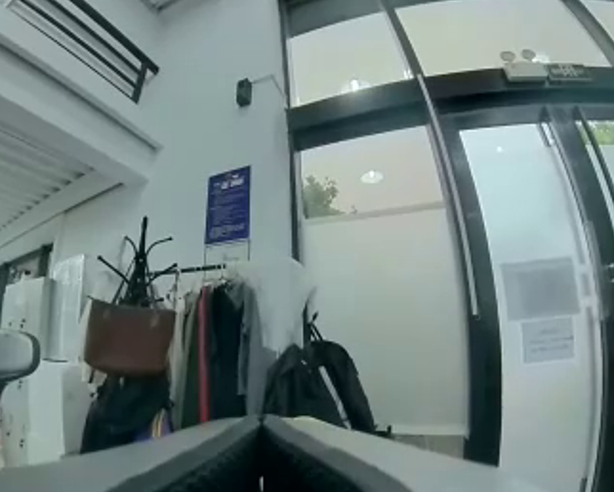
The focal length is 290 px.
Estimate the camera's range to the point at 170,300. I need it in feet. Answer: 3.9
Please report the distance between the lens and the point at 399,369. I need it in feet. Answer: 4.7
If you stretched a string from the point at 399,369 straight to the point at 145,273, how long would it be (feet)? Answer: 4.5
So how far away from us is the point at 325,334 in this picture (feet)? Answer: 5.2
Between the point at 267,288 and the point at 212,18, which is further from where the shot was taken? Answer: point at 212,18
2.3 ft — is the point at 48,281 closer than that to the camera? Reply YES or NO. Answer: NO
Tell me the distance from the viewpoint to the point at 145,273. I need it in feet. Answer: 3.8
